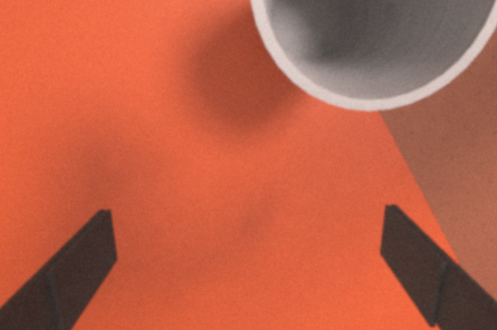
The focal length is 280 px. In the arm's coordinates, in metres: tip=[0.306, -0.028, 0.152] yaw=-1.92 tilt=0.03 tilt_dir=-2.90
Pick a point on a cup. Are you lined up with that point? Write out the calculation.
Cup: at (378, 8)
Spot straight below the gripper: (247, 149)
Gap right in the image ≈ 0.057 m
Gap up in the image ≈ 0.074 m
Image right, in the arm's axes = (cos(yaw), sin(yaw)) = (cos(-1.92), sin(-1.92)) = (-0.342, -0.940)
Image up, in the arm's axes = (-sin(yaw), cos(yaw)) = (0.940, -0.342)
Move = gap right × image right + gap up × image up = 0.057 × (-0.342, -0.940) + 0.074 × (0.940, -0.342) = (0.050, -0.079) m
New position = tip + move = (0.306, -0.028) + (0.050, -0.079) = (0.356, -0.107) m
Length of the move = √(0.050² + (-0.079)²) = 0.093 m
Lined up (within 0.02 m)? 0.093 ≥ 0.02, so no
